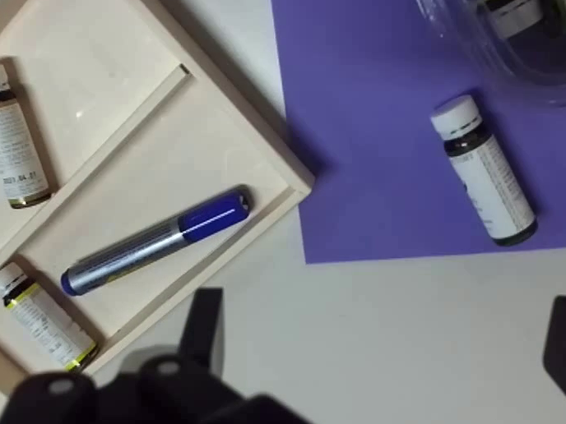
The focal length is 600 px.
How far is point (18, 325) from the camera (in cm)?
40.5
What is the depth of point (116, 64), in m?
0.327
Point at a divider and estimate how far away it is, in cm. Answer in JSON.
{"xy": [179, 72], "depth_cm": 30.0}
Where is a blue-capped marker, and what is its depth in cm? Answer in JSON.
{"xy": [220, 212], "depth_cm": 33.4}
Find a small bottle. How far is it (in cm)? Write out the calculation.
Position in the image: (472, 146)
Edges: (448, 101), (520, 242)
Apparent size = √((520 - 448)² + (242 - 101)²) = 158 px
True size ≈ 8.2 cm
Distance = focal length · true size / apparent size = 600 · 8.2 / 158 = 31.1 cm
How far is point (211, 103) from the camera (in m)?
0.326
